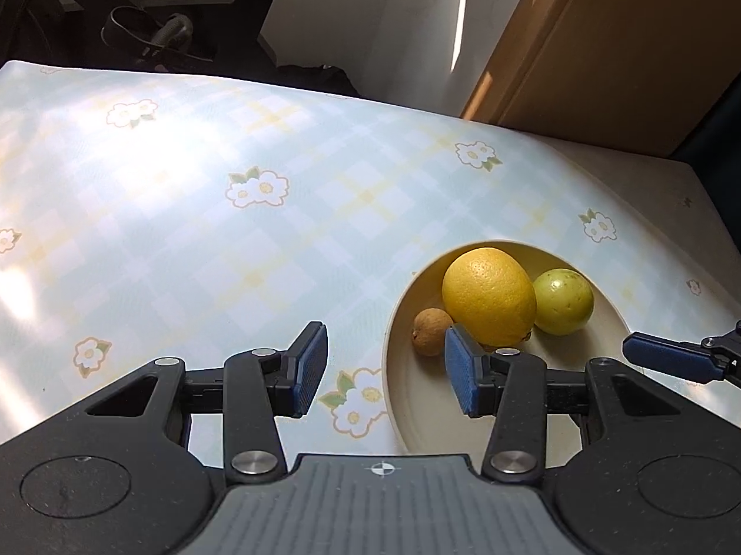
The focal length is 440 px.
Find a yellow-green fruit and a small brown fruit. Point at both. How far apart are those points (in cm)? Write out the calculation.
Yellow-green fruit: at (488, 296), depth ≈ 24.6 cm
Small brown fruit: at (432, 323), depth ≈ 25.2 cm
Offset in the image plane ≈ 3.5 cm
Depth offset = 25.2 − 24.6 = 0.6 cm
Total distance = √(offset in the image plane² + depth offset²) = √(3.5² + 0.6²) = 3.6 cm
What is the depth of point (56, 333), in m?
0.203
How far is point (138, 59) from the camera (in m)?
0.446
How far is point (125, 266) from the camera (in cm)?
24.3
